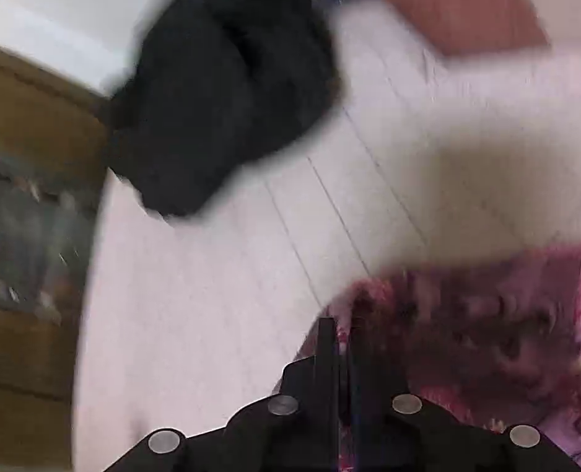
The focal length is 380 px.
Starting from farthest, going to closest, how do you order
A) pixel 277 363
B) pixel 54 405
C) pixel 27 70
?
pixel 54 405
pixel 27 70
pixel 277 363

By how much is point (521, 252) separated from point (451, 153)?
6.8 centimetres

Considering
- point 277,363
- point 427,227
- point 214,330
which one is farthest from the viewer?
point 214,330

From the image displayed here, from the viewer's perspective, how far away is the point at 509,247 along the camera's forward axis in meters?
0.152

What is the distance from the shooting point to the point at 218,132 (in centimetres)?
24.5

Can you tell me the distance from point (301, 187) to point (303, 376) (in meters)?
0.173

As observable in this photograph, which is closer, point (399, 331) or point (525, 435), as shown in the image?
point (525, 435)

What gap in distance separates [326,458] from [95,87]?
0.917 meters

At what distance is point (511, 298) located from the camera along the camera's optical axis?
0.404 ft

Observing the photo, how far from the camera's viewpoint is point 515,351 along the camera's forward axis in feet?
0.375

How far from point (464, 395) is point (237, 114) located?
20.1cm

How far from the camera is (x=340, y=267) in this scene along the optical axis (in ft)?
0.700

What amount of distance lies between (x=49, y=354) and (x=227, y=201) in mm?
800

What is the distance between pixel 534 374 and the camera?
0.347ft

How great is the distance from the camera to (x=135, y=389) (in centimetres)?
36.3

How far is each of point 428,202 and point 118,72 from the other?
84.5 centimetres

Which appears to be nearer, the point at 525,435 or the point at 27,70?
the point at 525,435

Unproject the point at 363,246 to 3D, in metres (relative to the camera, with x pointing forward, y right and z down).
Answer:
(0.208, 0.040, 0.006)

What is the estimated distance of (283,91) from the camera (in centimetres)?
21.7

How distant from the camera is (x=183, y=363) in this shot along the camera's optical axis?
30.2cm

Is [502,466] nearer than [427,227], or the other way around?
[502,466]

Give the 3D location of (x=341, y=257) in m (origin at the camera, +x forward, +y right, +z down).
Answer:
(0.215, 0.029, 0.012)

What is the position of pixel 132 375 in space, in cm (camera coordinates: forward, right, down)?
(37.6, -17.8, 15.5)
